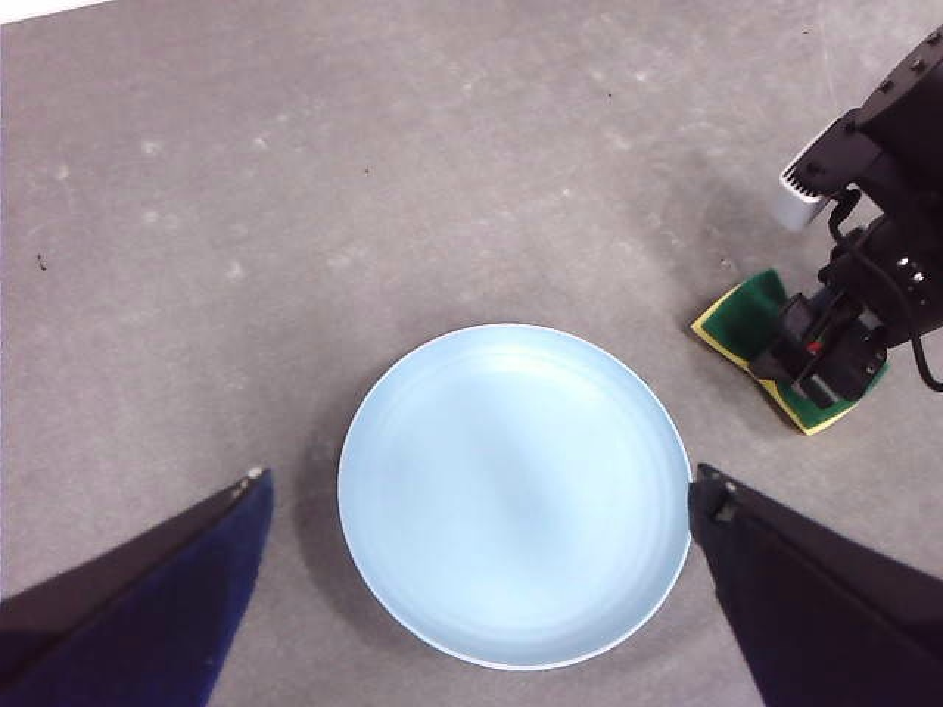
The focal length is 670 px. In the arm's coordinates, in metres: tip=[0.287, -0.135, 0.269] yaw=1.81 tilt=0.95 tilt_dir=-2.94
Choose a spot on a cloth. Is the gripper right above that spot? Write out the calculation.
Cloth: pixel (744, 312)
Where the gripper would land: (462, 684)
Offset right in the picture ~ 0.180 m
Offset up in the picture ~ 0.210 m
Picture right, in the arm's axes = (cos(yaw), sin(yaw)) = (cos(1.81), sin(1.81)) = (-0.237, 0.972)
Picture up, in the arm's axes = (-sin(yaw), cos(yaw)) = (-0.972, -0.237)
Move = offset right * picture right + offset up * picture up = 0.180 * (-0.237, 0.972) + 0.210 * (-0.972, -0.237) = (-0.247, 0.125) m
Goal = tip + move = (0.287, -0.135) + (-0.247, 0.125) = (0.040, -0.010) m
Distance to move = sqrt((-0.247)**2 + 0.125**2) = 0.277 m
Lined up (within 0.02 m)? 0.277 >= 0.02, so no
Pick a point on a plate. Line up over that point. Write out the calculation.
Plate: pixel (514, 494)
Where the gripper would land: (462, 684)
Offset right in the picture ~ 0.030 m
Offset up in the picture ~ 0.099 m
Picture right, in the arm's axes = (cos(yaw), sin(yaw)) = (cos(1.81), sin(1.81)) = (-0.237, 0.972)
Picture up, in the arm's axes = (-sin(yaw), cos(yaw)) = (-0.972, -0.237)
Move = offset right * picture right + offset up * picture up = 0.030 * (-0.237, 0.972) + 0.099 * (-0.972, -0.237) = (-0.103, 0.006) m
Goal = tip + move = (0.287, -0.135) + (-0.103, 0.006) = (0.184, -0.129) m
Distance to move = sqrt((-0.103)**2 + 0.006**2) = 0.103 m
Lined up to begin with (within 0.02 m)? 0.103 >= 0.02, so no
